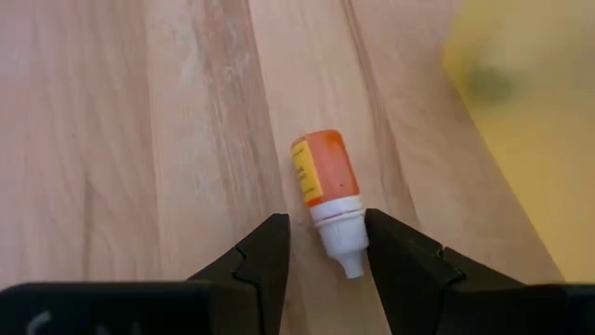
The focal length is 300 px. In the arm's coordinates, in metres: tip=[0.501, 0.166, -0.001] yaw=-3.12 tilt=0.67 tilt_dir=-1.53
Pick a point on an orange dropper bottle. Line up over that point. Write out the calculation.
Orange dropper bottle: pixel (324, 177)
Going straight down, the gripper lands at: (328, 220)
Offset right in the image: about -0.002 m
Offset up in the image: about 0.010 m
Image right, in the arm's axes = (cos(yaw), sin(yaw)) = (cos(-3.12), sin(-3.12)) = (-1.000, -0.022)
Image up, in the arm's axes = (-sin(yaw), cos(yaw)) = (0.022, -1.000)
Move = offset right * image right + offset up * image up = -0.002 * (-1.000, -0.022) + 0.010 * (0.022, -1.000) = (0.002, -0.010) m
Goal = tip + move = (0.501, 0.166) + (0.002, -0.010) = (0.503, 0.156) m
Distance to move = sqrt(0.002^2 + (-0.010)^2) = 0.010 m
Lined up already (within 0.02 m)? 0.010 < 0.02, so yes
